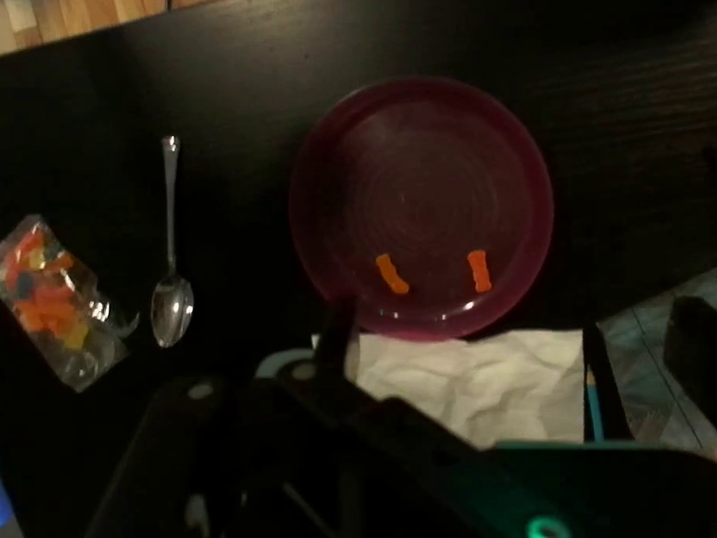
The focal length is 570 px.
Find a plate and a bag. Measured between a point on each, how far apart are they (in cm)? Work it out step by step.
Plate: at (421, 178), depth ≈ 41.2 cm
Bag: at (53, 295), depth ≈ 48.3 cm
Difference in the image plane ≈ 31.9 cm
Depth difference = 48.3 - 41.2 = 7.1 cm
Total distance = √(difference in the image plane² + depth difference²) = √(31.9² + 7.1²) = 32.7 cm
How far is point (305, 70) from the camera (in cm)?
40.9
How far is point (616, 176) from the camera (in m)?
0.387
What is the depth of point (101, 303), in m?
0.485
